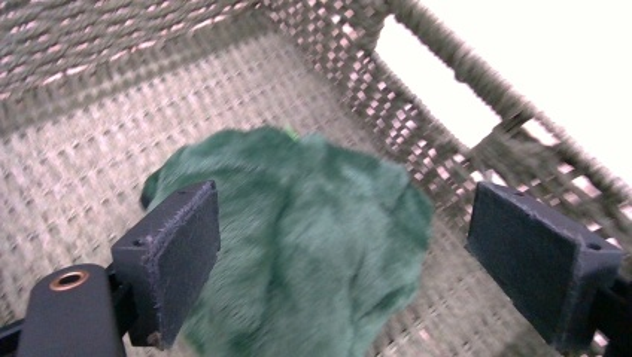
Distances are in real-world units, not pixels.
- point [300, 17] → point [225, 201] length: 0.175 m
- camera range to point [453, 332]: 0.199 m
- measured depth of point [300, 17]: 0.252 m
- distance between point [462, 234] and point [42, 252]: 0.273 m
- point [418, 67] to point [225, 201] depth separation: 0.142 m
- nearest pick (point [462, 234], point [348, 332]): point [348, 332]
- point [42, 252] camera distance: 0.201 m
